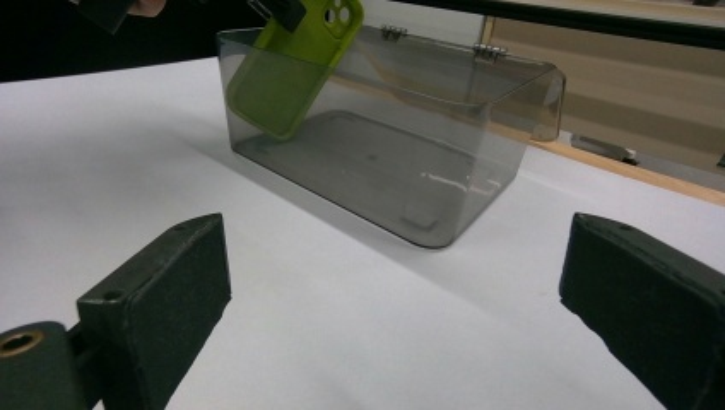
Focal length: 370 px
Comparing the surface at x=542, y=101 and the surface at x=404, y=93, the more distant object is the surface at x=542, y=101.
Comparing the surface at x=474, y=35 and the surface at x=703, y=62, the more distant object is the surface at x=474, y=35.
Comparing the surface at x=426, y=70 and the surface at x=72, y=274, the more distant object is the surface at x=426, y=70.
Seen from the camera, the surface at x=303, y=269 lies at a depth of 22 centimetres.
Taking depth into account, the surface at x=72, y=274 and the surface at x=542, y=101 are 33 centimetres apart.
